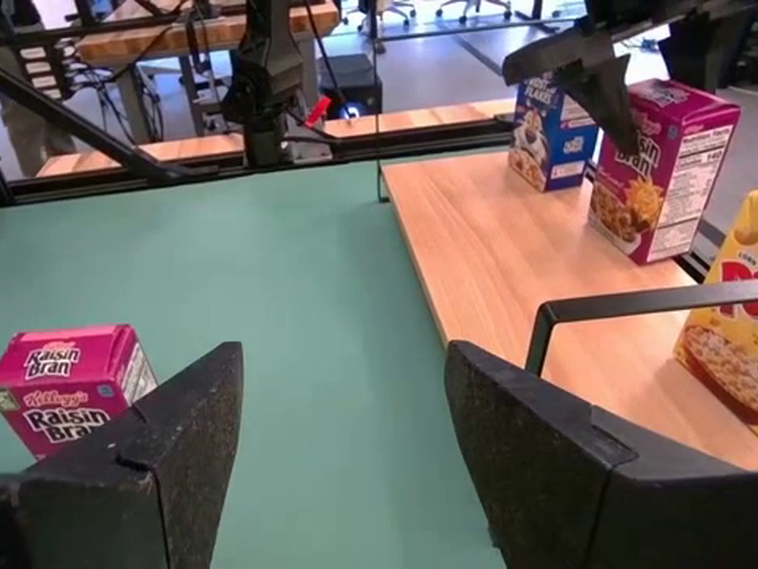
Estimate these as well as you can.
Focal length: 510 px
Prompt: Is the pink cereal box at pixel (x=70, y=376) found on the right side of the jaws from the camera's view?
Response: no

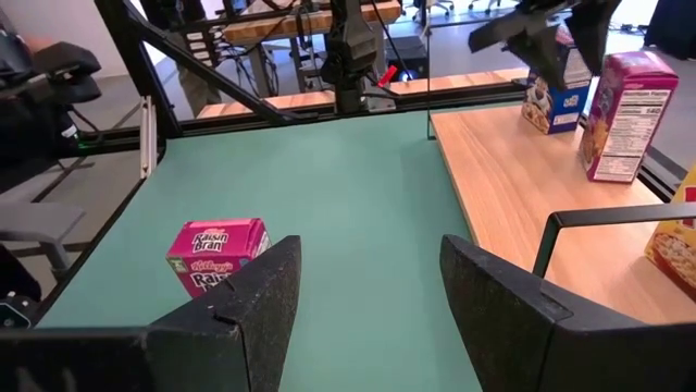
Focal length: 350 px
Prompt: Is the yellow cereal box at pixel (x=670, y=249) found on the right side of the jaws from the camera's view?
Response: yes

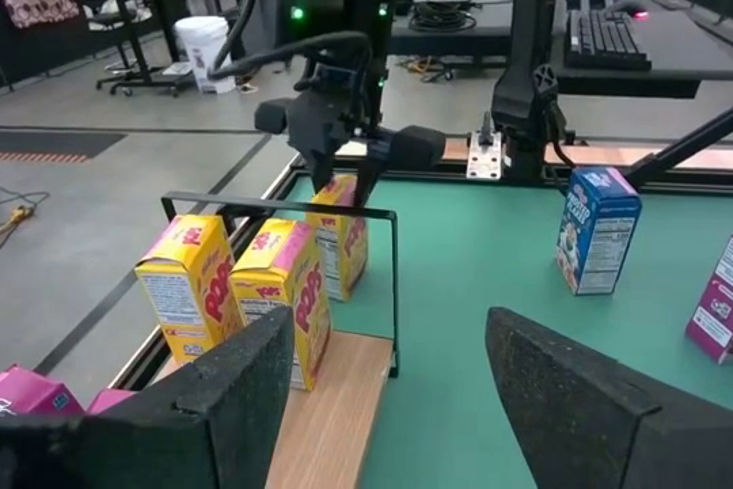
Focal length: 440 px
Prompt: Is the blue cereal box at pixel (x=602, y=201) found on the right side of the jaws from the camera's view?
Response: yes

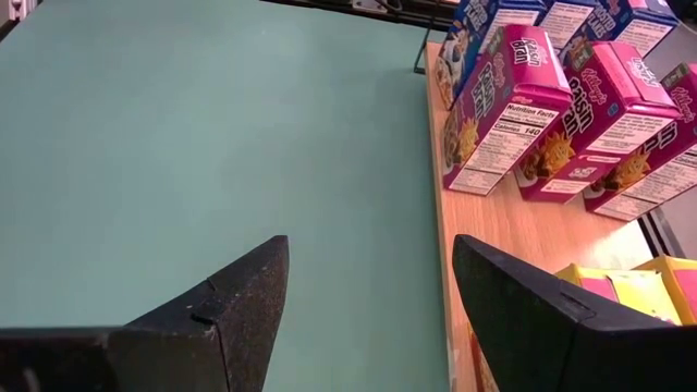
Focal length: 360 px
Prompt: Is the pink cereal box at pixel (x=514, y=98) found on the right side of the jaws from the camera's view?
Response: yes

